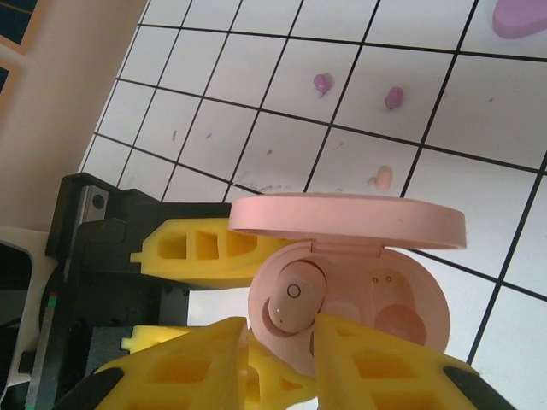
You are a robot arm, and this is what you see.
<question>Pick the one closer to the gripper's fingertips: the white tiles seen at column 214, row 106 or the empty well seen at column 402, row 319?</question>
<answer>The empty well</answer>
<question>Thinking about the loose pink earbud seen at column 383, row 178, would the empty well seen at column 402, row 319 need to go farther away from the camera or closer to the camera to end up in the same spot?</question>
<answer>Farther</answer>
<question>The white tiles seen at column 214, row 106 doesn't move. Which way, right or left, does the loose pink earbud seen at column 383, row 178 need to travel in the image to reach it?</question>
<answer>Left</answer>
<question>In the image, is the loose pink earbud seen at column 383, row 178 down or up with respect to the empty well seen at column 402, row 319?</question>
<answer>Up</answer>
